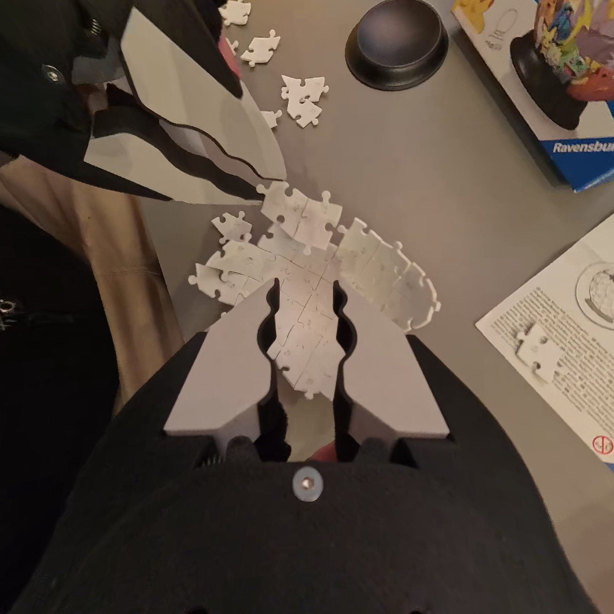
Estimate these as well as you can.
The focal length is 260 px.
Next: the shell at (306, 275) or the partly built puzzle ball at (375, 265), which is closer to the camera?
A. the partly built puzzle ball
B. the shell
A
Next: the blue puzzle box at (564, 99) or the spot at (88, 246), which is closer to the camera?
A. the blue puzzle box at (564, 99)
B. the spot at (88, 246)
A
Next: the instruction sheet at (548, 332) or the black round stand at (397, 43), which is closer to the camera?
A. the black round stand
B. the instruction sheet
B
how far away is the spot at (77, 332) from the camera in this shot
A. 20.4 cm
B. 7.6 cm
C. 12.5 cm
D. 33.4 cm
A
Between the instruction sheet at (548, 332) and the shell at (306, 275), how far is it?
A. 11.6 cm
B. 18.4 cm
B
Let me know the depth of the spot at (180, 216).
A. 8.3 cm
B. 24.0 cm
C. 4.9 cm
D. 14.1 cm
B
